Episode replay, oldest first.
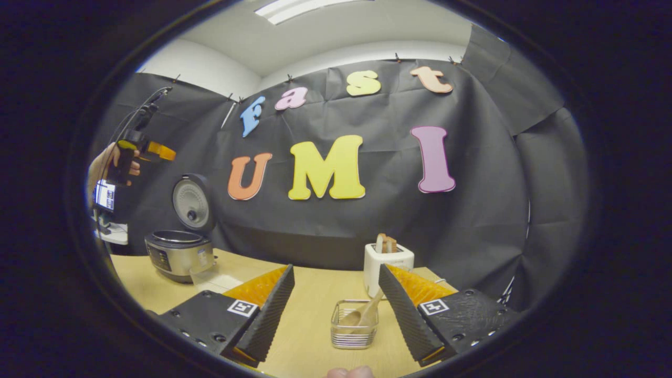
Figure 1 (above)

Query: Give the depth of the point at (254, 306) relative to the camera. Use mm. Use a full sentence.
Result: Along the camera's viewing axis, the point at (254, 306) is 71 millimeters out.
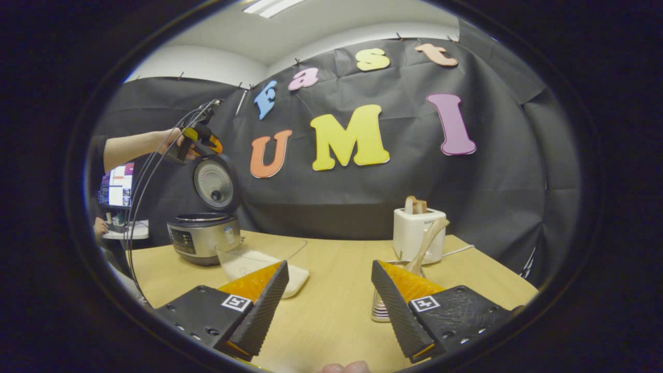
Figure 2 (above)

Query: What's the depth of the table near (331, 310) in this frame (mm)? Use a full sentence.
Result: Seen from the camera, the table near (331, 310) lies at a depth of 266 millimeters.
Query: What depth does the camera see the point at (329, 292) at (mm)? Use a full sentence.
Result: The distance from the camera to the point at (329, 292) comes out to 338 millimeters.
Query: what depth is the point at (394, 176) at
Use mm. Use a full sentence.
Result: From where the picture was taken, the point at (394, 176) is about 662 millimeters away.
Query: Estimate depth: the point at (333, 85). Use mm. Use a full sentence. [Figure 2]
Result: The point at (333, 85) lies at roughly 767 millimeters from the camera.
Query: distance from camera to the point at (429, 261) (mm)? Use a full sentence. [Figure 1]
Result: By my estimate, the point at (429, 261) is 637 millimeters from the camera.
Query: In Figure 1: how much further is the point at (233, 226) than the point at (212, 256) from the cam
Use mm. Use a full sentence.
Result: The front-to-back separation from the point at (212, 256) back to the point at (233, 226) is 448 millimeters.
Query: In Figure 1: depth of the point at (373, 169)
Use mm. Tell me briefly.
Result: The point at (373, 169) is at a depth of 711 millimeters.
